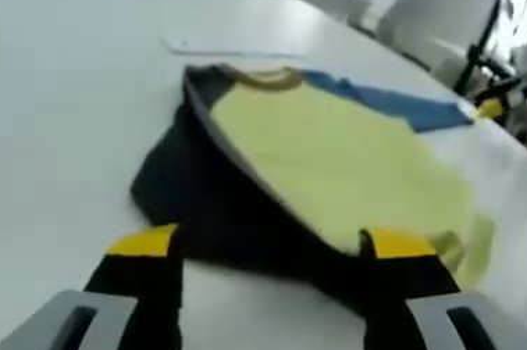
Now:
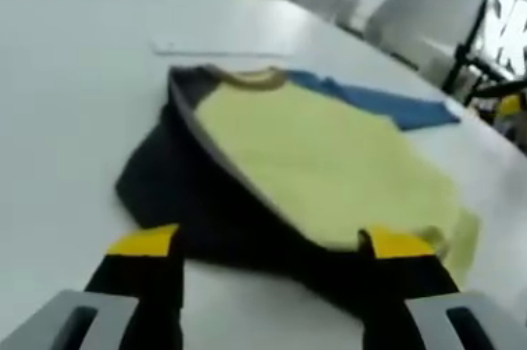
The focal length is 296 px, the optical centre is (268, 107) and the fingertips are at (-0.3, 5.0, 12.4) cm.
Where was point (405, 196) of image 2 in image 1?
[419, 199]
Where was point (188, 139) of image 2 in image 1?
[205, 140]
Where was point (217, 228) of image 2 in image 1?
[231, 230]
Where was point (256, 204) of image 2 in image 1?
[274, 207]
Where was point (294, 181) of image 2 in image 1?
[308, 183]
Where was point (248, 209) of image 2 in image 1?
[263, 211]
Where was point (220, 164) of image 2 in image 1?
[237, 165]
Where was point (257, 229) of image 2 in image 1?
[272, 232]
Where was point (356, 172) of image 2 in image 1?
[371, 175]
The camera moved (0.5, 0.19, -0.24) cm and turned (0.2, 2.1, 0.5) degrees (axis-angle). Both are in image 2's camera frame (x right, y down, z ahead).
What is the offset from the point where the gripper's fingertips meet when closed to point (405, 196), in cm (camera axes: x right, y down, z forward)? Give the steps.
Same point in image 1: (419, 199)
Lens distortion: too large to triangulate
Depth by eye ≈ 25.9 cm
Right of the camera ≈ 13.4 cm
Down from the camera ≈ 8.8 cm
Offset = (right, down, depth) − fingertips = (13.4, 8.8, 25.9) − (-0.3, 5.0, 12.4) = (13.7, 3.8, 13.5) cm
Between the fingers? no
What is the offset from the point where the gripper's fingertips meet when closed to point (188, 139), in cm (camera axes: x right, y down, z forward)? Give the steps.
Same point in image 1: (205, 140)
Lens distortion: small
Corrected for the turn = (205, 140) rotated by (-0.2, -2.1, -0.5) degrees = (194, 142)
Shift in x = 194 − 188 = 6 px, too small to triangulate
Depth by eye ≈ 23.7 cm
Right of the camera ≈ -6.6 cm
Down from the camera ≈ 2.7 cm
Offset = (right, down, depth) − fingertips = (-6.6, 2.7, 23.7) − (-0.3, 5.0, 12.4) = (-6.3, -2.3, 11.3) cm
Between the fingers? no
